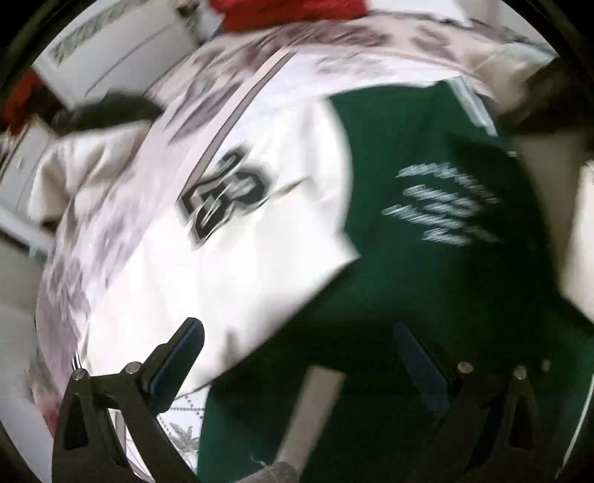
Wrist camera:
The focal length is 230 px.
Query: Which of point column 201, row 116 and point column 180, row 84 is at the greater distance from the camera? Answer in a sentence.
Result: Point column 180, row 84 is more distant.
Query: Which of point column 216, row 87 and point column 150, row 170 is at the greater distance from the camera? Answer in a sentence.
Result: Point column 216, row 87 is more distant.
Query: Which of point column 161, row 147 and point column 148, row 198 is at the greater distance from the camera? Answer in a sentence.
Result: Point column 161, row 147 is more distant.
Query: Let me know the depth of point column 134, row 182. [meters] Tell me briefly.
Result: 0.359 metres, roughly.
Query: For the log: distance between point column 201, row 116 and point column 134, row 182, in meters? Tell me briefly.
Result: Around 0.195 metres.
Query: Next, the distance between point column 150, row 170 and point column 216, row 87. [meters] Tell me briefly.
Result: Best guess: 0.272 metres.
